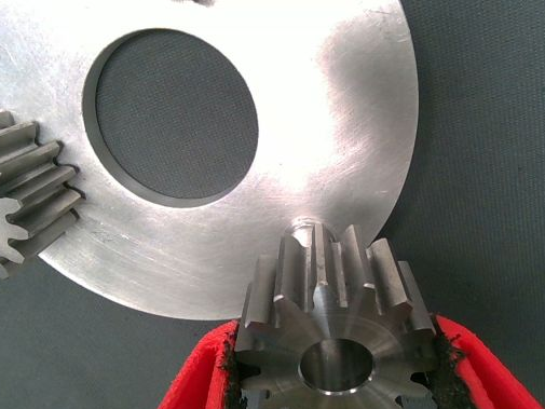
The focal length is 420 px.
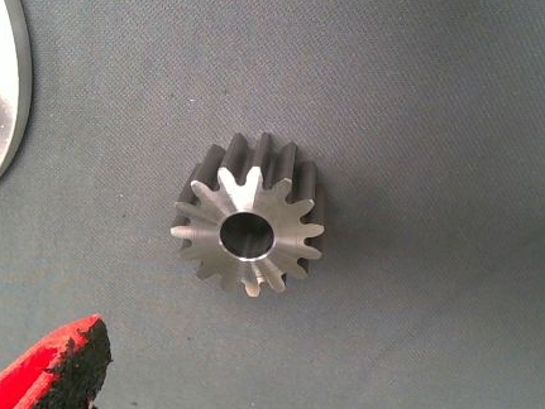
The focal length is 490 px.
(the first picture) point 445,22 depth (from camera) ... 10.7 cm
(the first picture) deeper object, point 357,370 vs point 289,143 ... point 289,143
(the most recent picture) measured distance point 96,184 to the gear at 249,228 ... 5.4 cm
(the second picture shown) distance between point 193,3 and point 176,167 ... 4.8 cm
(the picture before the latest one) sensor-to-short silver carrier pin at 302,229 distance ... 12.5 cm
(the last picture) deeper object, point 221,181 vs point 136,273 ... point 136,273
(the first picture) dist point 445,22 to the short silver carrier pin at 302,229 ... 6.7 cm
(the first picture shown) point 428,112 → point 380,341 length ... 6.8 cm
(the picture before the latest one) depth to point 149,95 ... 12.4 cm
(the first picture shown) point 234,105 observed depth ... 12.2 cm
